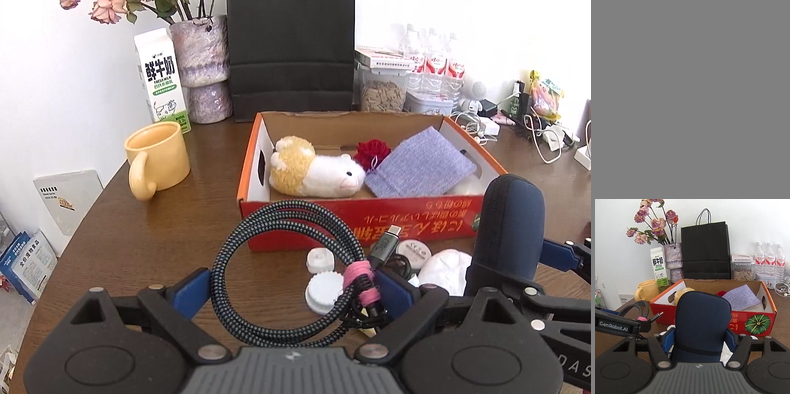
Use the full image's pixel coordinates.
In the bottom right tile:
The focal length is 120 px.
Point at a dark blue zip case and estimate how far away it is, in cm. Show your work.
Location: (701, 322)
Edge pixels: (675, 326), (726, 332)
Size in the image = √((726 - 675)² + (332 - 326)²) = 51 px
Physical size ≈ 5.4 cm
Depth = focal length × physical size / size in the image = 120 × 5.4 / 51 = 12.7 cm
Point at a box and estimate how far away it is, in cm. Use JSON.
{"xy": [748, 318], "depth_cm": 24.2}
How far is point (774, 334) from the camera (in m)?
0.251
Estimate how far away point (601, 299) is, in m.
1.369
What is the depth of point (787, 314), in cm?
31.2
